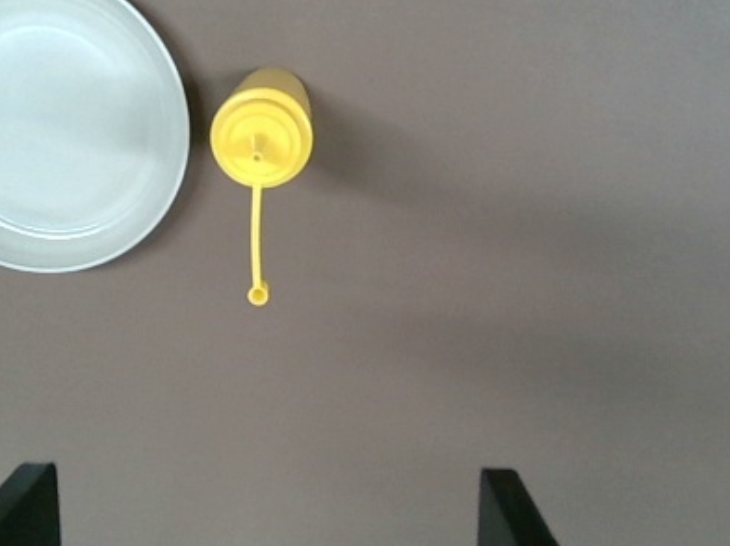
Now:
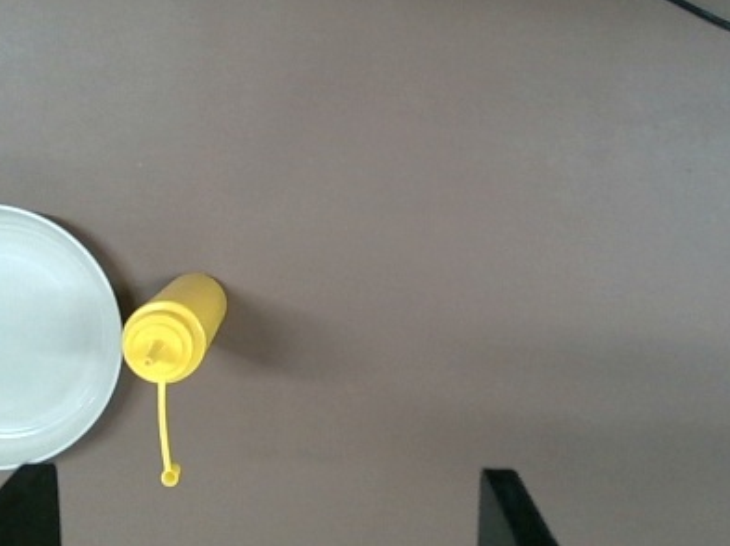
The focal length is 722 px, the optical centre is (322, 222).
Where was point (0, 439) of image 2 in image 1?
[46, 239]
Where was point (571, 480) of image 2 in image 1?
[661, 331]
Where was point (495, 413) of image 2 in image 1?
[593, 254]
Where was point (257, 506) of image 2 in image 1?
[321, 331]
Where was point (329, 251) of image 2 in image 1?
[434, 55]
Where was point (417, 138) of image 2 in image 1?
out of view
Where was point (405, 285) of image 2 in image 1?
[517, 103]
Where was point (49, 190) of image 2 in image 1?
out of view
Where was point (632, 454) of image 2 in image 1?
out of view
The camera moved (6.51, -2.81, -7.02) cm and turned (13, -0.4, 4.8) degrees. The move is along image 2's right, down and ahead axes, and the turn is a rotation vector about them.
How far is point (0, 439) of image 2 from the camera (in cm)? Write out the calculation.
In image 1: (46, 239)
Lens distortion: small
Without the rotation = (46, 239) rotated by (-13, 0.4, -4.8) degrees = (52, 430)
Shift in x = 52 - 0 = 52 px
Pixels from centre = 52 - 322 = -270 px
Depth = (focal length * move right - pixels from centre * move ahead) / shift = (722 * 6.51 - (-270) * (-7.02)) / 52 = (4700.22 - 1895.4) / 52 = 2804.82 / 52 = 53.9 cm
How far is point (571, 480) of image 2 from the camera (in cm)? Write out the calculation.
In image 1: (661, 331)
Lens distortion: small
Without the rotation = (661, 331) rotated by (-13, 0.4, -4.8) degrees = (703, 476)
Shift in x = 703 - 571 = 132 px
Pixels from centre = 703 - 322 = 381 px
Depth = (focal length * move right - pixels from centre * move ahead) / shift = (722 * 6.51 - 381 * (-7.02)) / 132 = (4700.22 - (-2674.62)) / 132 = 7374.84 / 132 = 55.9 cm
